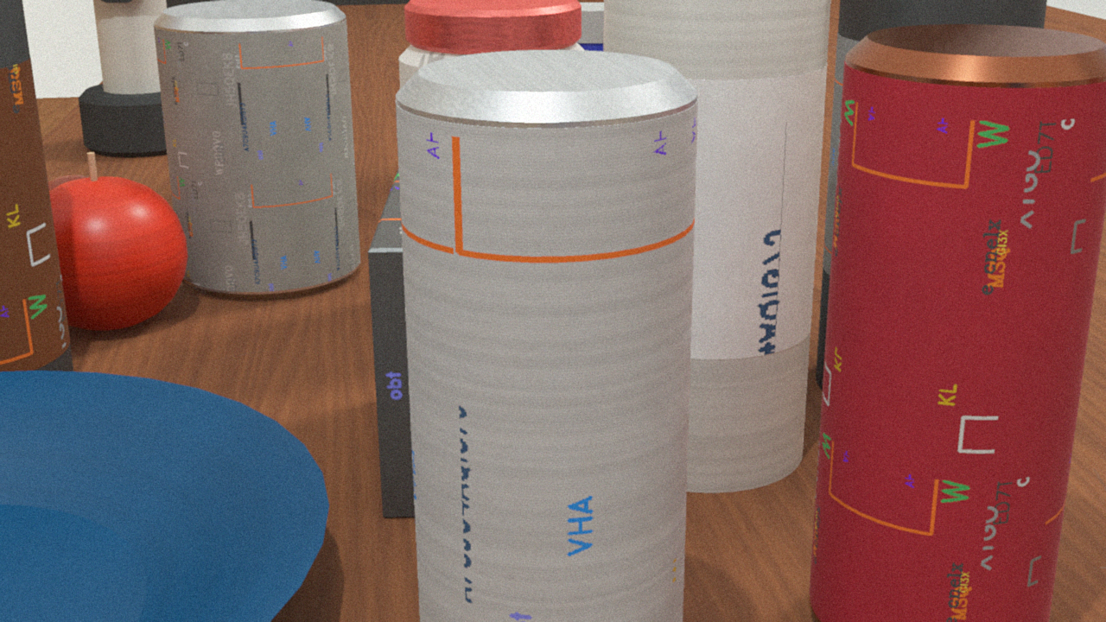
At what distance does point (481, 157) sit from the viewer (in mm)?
213

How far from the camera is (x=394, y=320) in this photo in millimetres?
338

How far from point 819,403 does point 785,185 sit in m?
0.11

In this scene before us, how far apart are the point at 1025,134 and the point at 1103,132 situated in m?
0.02

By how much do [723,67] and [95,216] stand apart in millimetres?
247

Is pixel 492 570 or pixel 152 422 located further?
pixel 152 422

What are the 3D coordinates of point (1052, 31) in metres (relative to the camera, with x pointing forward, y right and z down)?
(0.273, 0.103, -0.057)

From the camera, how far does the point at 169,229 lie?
485mm

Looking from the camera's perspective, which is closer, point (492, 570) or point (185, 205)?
point (492, 570)

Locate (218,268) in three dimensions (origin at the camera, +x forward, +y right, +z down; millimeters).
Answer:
(521, -131, -17)

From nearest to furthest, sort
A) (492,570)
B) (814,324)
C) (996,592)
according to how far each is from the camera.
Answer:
1. (492,570)
2. (996,592)
3. (814,324)

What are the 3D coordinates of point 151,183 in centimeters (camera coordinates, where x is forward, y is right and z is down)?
(70.8, -21.4, -6.8)

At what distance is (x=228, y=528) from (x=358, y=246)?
0.24m

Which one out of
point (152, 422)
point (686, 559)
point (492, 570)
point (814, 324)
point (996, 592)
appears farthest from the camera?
point (814, 324)

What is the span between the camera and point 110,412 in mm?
378

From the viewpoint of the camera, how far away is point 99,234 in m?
0.47

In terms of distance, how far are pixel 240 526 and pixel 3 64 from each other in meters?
0.17

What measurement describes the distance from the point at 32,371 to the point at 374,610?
14.5cm

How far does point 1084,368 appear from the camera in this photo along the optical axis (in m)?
0.45

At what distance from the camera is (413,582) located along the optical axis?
32.6cm

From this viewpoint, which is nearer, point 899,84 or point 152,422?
point 899,84

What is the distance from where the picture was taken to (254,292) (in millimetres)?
522

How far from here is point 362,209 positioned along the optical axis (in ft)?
2.15
